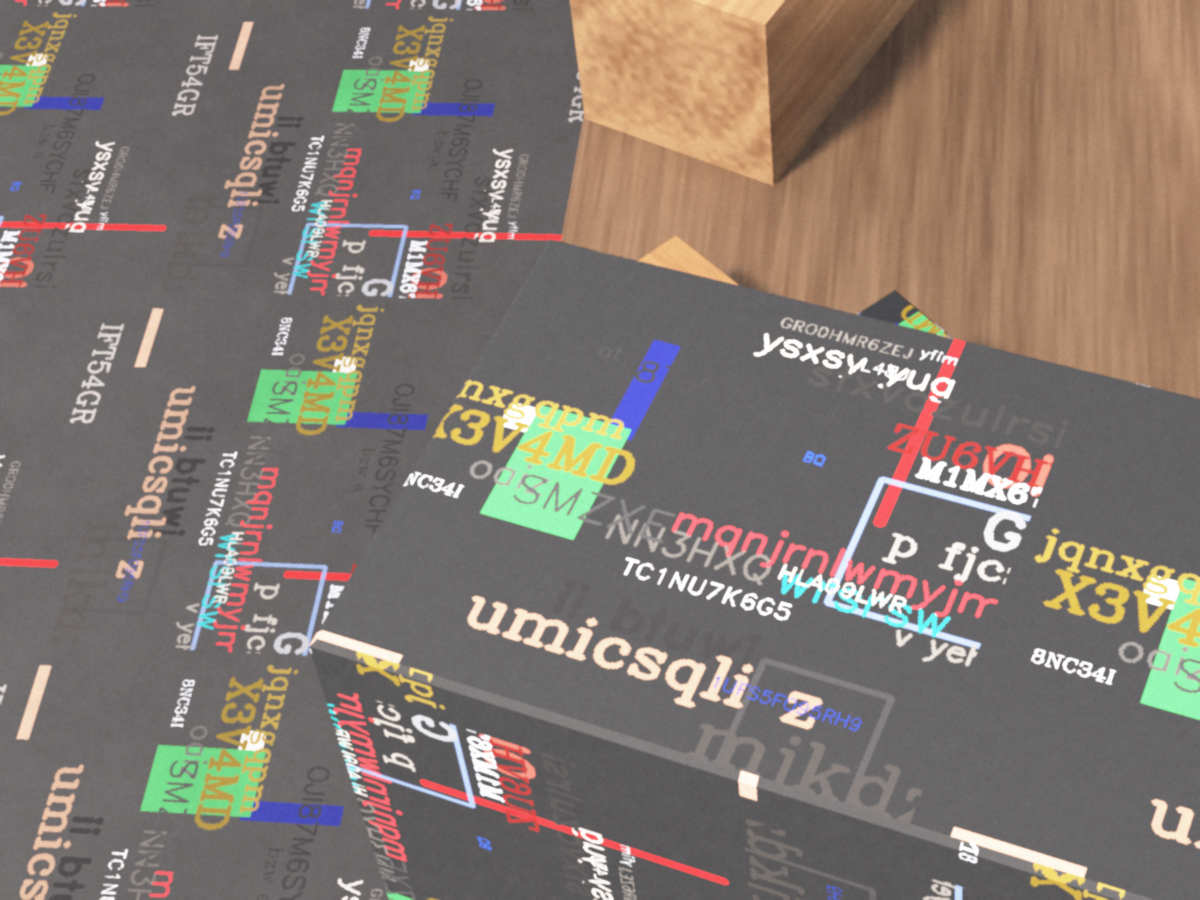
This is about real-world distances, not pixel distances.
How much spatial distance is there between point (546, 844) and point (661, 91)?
35.9 cm

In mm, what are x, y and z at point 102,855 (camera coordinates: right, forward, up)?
(-298, 1477, -243)

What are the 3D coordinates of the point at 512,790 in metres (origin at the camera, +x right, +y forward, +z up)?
(-0.010, 0.274, -0.038)

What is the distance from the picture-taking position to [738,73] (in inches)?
23.31

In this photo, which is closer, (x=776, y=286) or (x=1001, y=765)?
(x=1001, y=765)

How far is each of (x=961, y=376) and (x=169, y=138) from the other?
1.653m

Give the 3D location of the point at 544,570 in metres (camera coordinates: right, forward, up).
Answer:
(-0.006, 0.270, -0.013)

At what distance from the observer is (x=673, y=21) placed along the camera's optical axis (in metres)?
0.591

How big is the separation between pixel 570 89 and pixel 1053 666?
164.3cm

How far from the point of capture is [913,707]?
10.02 inches

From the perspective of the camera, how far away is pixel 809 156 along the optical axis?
2.036 feet

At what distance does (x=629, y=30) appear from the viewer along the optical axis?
603 mm

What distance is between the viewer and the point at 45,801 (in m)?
1.505

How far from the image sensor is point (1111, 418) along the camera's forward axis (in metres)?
0.276

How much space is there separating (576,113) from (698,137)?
49.17 inches

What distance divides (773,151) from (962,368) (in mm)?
330

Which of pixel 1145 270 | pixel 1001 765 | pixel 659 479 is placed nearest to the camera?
pixel 1001 765

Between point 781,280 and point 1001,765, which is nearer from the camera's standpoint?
point 1001,765

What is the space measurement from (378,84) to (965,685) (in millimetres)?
1680

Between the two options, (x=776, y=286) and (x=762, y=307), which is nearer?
(x=762, y=307)

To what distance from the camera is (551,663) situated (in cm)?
26.2

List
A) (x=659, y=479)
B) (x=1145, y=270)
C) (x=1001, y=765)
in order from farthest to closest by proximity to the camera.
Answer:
(x=1145, y=270)
(x=659, y=479)
(x=1001, y=765)

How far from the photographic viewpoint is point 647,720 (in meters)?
0.256
